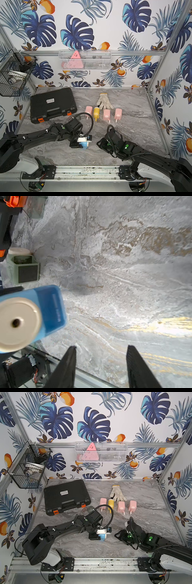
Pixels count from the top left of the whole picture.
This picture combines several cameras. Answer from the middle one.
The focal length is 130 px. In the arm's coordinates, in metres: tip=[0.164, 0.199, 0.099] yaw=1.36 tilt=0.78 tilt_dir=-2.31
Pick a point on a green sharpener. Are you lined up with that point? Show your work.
Green sharpener: pixel (22, 268)
Spot straight below the gripper: (152, 315)
Error right in the image ≈ -0.284 m
Error up in the image ≈ 0.046 m
Image right, in the arm's axes = (cos(yaw), sin(yaw)) = (cos(1.36), sin(1.36)) = (0.209, 0.978)
Image up, in the arm's axes = (-sin(yaw), cos(yaw)) = (-0.978, 0.209)
Move = error right · image right + error up · image up = -0.284 · (0.209, 0.978) + 0.046 · (-0.978, 0.209) = (-0.104, -0.268) m
Goal = tip + move = (0.164, 0.199) + (-0.104, -0.268) = (0.060, -0.069) m
Length of the move = √((-0.104)² + (-0.268)²) = 0.287 m
Lined up (within 0.02 m)? 0.287 ≥ 0.02, so no
